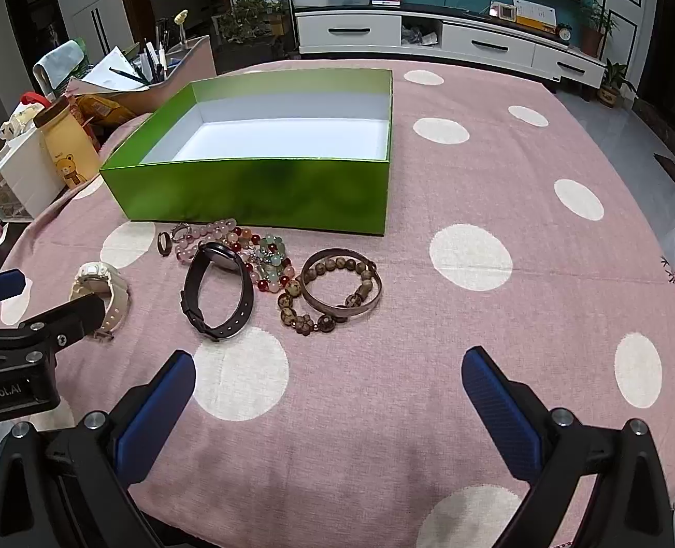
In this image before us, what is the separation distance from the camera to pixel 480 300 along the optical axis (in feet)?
0.725

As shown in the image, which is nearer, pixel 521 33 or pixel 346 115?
pixel 346 115

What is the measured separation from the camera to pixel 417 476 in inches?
6.13

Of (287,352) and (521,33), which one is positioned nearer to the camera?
(287,352)

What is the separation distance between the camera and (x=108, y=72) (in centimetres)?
32.9

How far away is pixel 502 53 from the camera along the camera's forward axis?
135.3 cm

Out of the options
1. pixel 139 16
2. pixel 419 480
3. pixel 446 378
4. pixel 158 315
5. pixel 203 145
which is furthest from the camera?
pixel 139 16

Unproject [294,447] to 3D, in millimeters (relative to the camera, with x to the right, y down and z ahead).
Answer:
(-25, 105, 170)

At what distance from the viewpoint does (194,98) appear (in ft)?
1.197

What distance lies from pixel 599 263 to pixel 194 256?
37.0 cm

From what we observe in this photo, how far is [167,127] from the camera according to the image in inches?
12.84

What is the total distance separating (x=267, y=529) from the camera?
0.456ft

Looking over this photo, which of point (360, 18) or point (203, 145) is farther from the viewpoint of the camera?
point (360, 18)

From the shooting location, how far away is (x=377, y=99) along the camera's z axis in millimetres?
348

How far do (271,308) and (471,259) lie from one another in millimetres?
162

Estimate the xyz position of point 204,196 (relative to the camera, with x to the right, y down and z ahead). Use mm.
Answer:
(-113, -65, 249)

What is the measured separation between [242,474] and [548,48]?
2.253 metres

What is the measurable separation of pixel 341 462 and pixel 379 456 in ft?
0.075

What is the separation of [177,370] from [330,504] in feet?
0.410

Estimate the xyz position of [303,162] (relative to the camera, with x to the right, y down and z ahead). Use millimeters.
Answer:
(-23, -77, 209)

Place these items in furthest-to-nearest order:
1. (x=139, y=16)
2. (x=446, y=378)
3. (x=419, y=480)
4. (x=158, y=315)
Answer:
(x=139, y=16) → (x=158, y=315) → (x=446, y=378) → (x=419, y=480)

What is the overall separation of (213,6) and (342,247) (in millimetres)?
4106

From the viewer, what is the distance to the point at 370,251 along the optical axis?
0.252m
